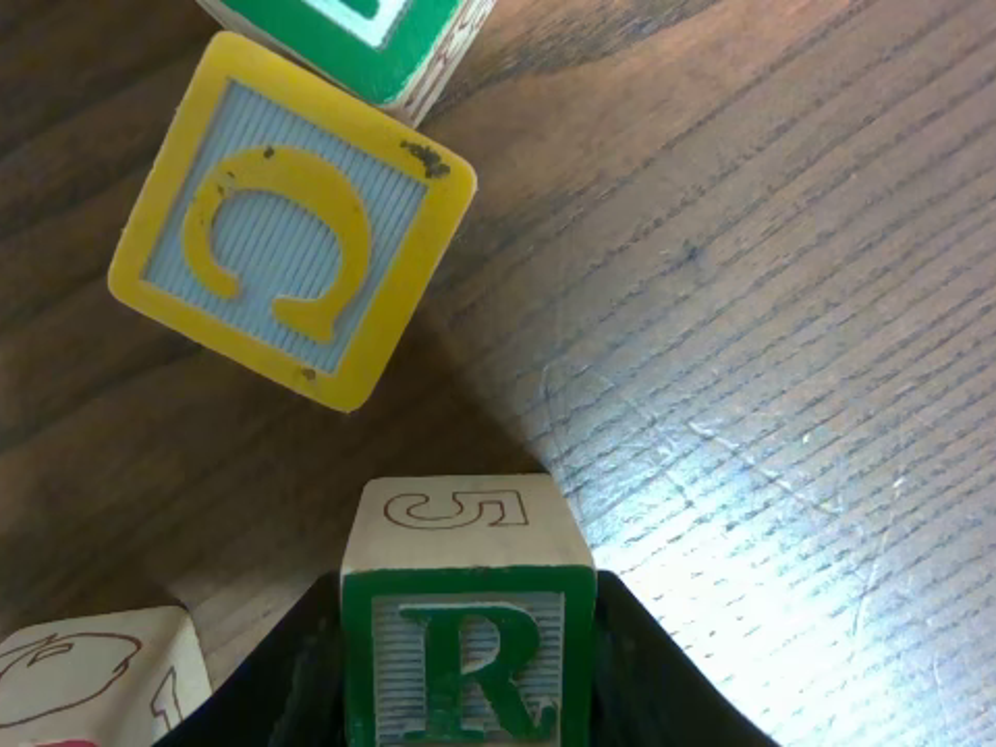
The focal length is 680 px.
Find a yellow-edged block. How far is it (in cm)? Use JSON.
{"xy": [291, 218], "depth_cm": 6.6}
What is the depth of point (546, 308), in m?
0.10
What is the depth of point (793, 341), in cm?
10.3
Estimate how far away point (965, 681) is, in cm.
11.7
